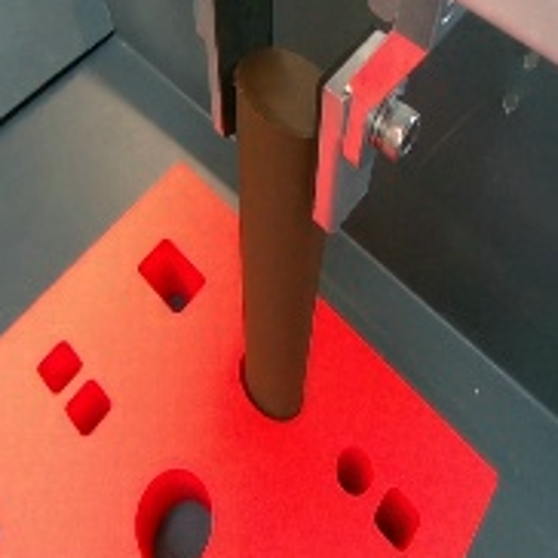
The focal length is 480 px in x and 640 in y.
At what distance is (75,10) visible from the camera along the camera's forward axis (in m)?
0.40

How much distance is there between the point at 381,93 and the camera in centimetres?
11.0

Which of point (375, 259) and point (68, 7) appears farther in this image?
point (68, 7)

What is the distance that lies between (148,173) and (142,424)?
0.571 feet

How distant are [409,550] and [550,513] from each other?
0.378 feet

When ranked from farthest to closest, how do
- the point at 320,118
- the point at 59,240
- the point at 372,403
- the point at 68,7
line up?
the point at 68,7 > the point at 59,240 > the point at 372,403 > the point at 320,118

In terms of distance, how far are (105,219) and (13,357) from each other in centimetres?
11.7

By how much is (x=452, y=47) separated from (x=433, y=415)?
15.0cm

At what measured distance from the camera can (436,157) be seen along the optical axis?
29.4 centimetres

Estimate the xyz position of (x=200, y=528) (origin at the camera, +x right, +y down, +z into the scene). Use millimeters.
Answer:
(-43, 104, 267)

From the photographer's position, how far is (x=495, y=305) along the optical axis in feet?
1.01

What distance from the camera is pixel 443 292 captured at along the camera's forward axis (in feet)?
1.07

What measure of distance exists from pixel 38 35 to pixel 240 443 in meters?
0.32

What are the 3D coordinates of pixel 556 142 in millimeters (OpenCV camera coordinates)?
(146, -54, 253)

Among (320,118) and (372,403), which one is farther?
(372,403)

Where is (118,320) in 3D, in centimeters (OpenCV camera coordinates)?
(-8.9, 1.7, 26.2)

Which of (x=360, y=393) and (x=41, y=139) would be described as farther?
(x=41, y=139)

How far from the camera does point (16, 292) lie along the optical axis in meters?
0.32

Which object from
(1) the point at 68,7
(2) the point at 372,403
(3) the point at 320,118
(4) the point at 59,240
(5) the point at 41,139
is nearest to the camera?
(3) the point at 320,118

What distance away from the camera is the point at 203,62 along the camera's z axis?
373mm

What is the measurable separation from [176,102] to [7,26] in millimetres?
143

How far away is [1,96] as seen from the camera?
372mm

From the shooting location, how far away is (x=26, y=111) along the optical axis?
38.2 cm
